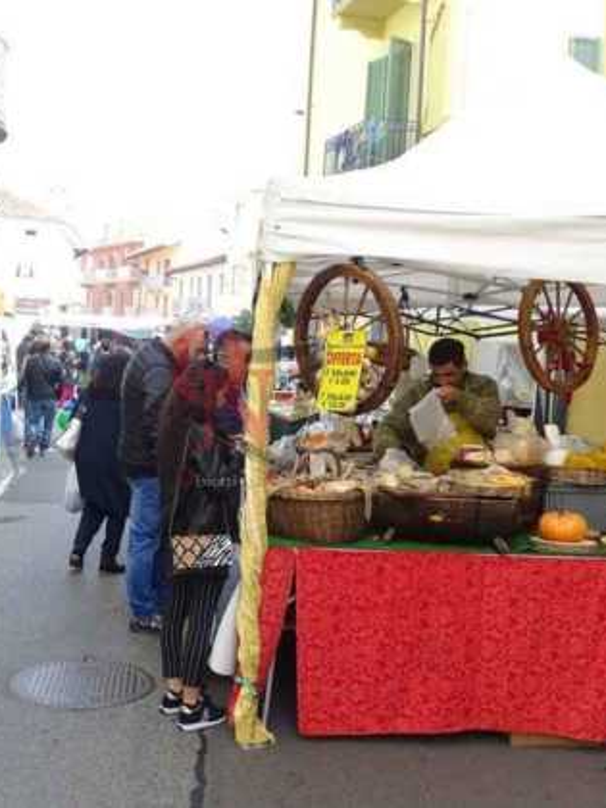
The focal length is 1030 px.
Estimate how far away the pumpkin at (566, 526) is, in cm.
477.7
